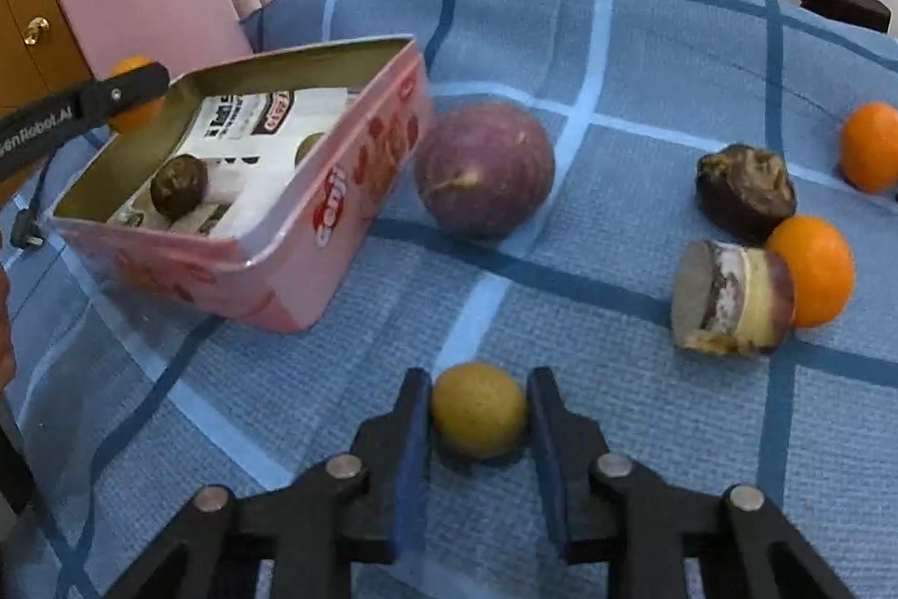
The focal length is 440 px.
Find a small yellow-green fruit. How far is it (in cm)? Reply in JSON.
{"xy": [478, 404], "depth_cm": 10.7}
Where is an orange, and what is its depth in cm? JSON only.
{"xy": [819, 261], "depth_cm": 10.7}
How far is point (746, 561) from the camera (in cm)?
4.8
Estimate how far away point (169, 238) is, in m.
0.131
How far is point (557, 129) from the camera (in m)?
0.210
